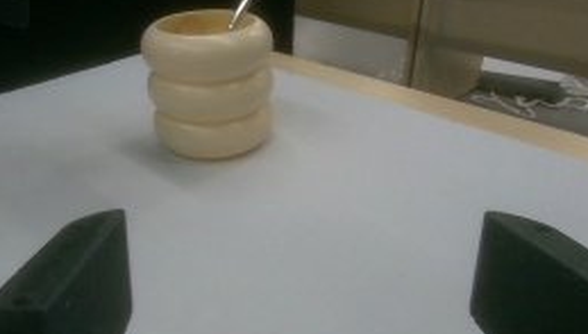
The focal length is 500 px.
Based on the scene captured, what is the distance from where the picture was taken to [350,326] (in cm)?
25.4

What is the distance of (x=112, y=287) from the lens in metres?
0.085

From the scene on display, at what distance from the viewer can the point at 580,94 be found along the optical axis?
7.844 ft

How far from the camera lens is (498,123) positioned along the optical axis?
0.518 metres

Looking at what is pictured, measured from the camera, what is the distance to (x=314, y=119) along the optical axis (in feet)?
1.554

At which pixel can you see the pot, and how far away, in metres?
(210,82), 0.368 metres

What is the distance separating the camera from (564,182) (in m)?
0.380

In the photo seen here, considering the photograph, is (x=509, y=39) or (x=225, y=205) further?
(x=509, y=39)

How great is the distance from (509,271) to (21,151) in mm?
421

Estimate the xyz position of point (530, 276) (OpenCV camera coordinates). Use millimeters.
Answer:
(41, 19, 88)

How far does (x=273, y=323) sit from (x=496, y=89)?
2.411 meters

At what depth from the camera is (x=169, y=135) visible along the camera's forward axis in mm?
397

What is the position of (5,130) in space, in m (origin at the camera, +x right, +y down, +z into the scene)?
(-0.269, -0.034, 0.443)

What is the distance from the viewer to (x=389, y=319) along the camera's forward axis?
259mm

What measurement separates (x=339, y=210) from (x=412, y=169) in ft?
0.275

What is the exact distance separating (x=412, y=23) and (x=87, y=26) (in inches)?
46.97

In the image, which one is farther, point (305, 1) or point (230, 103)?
point (305, 1)

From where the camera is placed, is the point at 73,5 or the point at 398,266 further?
the point at 73,5
